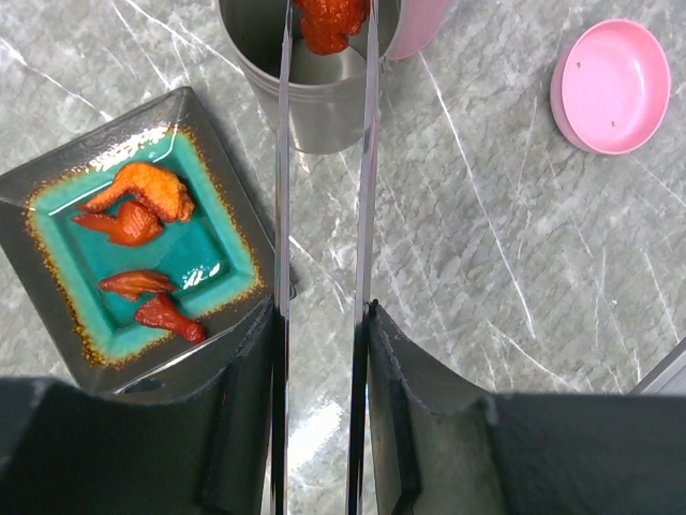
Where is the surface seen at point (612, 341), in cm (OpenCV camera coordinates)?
(25.8, 7.8, 39.6)

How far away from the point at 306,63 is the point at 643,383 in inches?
17.21

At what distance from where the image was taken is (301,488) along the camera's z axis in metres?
0.393

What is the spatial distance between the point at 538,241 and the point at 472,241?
63 millimetres

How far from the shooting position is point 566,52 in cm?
36.2

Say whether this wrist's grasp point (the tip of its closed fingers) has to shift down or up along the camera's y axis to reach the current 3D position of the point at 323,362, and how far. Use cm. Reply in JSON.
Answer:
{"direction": "down", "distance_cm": 7.7}

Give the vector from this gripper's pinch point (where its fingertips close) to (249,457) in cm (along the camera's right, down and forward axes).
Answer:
(-1.5, 2.8, -5.3)

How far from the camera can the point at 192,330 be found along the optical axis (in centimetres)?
35.0

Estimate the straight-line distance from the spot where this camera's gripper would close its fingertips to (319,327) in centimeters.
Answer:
24.5

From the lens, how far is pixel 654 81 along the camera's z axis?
376 millimetres

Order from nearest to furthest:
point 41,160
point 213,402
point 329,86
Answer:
1. point 213,402
2. point 329,86
3. point 41,160

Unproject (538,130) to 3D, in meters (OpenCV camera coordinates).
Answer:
(0.184, -0.121, 0.390)

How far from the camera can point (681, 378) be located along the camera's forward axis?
39.8 centimetres

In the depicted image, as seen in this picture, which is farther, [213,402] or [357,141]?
[357,141]

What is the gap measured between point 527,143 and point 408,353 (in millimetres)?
357

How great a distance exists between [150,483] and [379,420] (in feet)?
0.164

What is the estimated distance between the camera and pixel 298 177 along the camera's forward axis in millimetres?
386

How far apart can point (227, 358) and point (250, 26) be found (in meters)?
0.263

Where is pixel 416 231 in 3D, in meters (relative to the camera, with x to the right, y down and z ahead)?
(0.069, -0.027, 0.389)

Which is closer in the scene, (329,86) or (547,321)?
(329,86)

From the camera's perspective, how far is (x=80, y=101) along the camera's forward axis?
0.379 metres

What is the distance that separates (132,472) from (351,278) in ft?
1.118

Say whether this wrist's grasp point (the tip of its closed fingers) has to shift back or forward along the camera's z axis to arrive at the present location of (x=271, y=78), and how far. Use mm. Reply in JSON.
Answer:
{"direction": "forward", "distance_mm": 78}

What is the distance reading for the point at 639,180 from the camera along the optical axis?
15.47 inches

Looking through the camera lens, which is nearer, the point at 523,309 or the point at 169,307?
the point at 169,307

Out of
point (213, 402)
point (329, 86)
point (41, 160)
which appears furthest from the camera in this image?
point (41, 160)

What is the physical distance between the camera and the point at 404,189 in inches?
15.28
